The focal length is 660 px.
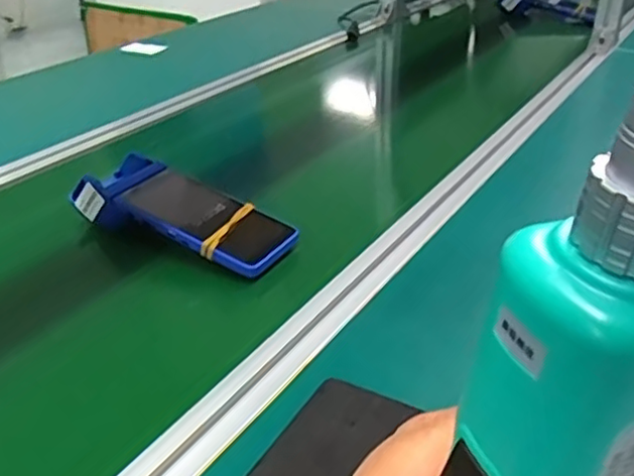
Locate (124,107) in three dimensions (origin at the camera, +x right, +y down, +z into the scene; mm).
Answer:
(-367, -249, 1261)

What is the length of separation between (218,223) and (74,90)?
72.1cm

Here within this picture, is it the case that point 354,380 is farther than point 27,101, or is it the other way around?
point 27,101

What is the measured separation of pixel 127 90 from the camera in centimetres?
126.0

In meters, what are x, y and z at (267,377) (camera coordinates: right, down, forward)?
(-0.031, 0.089, 0.421)

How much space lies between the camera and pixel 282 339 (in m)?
0.429

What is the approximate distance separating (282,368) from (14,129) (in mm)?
896

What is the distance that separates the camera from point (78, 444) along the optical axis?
35.94 inches

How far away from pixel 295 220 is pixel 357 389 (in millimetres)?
2363

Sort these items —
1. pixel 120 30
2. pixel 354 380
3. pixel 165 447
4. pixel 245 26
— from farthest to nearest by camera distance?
pixel 120 30, pixel 245 26, pixel 354 380, pixel 165 447

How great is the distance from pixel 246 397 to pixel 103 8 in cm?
239.1

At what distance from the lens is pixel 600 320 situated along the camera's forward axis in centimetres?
8.9

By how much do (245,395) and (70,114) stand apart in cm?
92.5

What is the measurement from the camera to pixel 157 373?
3.110 feet

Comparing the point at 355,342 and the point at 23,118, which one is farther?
the point at 23,118

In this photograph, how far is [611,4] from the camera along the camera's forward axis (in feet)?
3.853

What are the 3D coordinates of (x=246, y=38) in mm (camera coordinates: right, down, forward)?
(-156, -440, 1462)

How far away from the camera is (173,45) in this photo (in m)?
1.334

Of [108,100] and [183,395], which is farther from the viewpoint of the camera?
[108,100]

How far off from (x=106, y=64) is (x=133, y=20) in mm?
1383

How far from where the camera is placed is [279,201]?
2.637 meters

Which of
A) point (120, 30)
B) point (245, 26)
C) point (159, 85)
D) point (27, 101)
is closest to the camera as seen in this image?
point (27, 101)

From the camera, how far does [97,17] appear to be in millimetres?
2516
